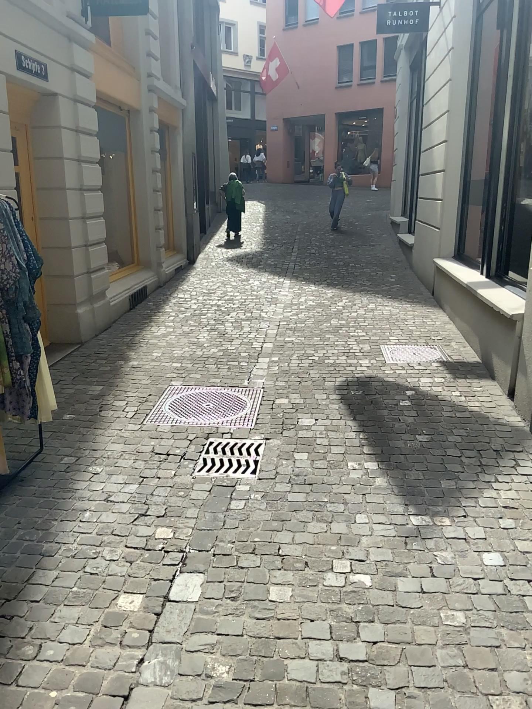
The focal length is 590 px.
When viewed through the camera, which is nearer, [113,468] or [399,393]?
[113,468]

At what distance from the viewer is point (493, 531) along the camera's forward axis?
2797mm

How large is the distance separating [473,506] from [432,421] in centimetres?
119

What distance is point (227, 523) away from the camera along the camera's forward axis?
2916 mm

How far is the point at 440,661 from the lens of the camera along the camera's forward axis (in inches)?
79.4

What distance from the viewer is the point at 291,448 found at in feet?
12.4

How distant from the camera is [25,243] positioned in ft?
10.6

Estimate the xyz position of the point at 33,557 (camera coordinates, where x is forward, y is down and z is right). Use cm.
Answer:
(261, 93, -102)

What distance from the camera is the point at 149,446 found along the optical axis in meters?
3.82

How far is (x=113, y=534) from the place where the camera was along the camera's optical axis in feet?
9.20

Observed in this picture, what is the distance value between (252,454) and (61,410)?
1.58 m

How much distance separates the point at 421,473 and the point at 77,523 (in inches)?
74.5

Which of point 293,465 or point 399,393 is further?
point 399,393

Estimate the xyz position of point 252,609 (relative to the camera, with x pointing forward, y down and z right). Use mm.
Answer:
(2289, 1020, -49)

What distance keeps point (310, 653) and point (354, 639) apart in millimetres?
176

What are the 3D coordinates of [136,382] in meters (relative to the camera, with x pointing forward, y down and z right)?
(4.82, 0.29, -1.06)

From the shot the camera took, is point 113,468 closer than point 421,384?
Yes

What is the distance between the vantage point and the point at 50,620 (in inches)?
87.6

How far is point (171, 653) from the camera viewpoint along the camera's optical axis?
2064 millimetres

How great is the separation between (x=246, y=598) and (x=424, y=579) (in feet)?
2.44

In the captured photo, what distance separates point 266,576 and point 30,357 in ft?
6.02
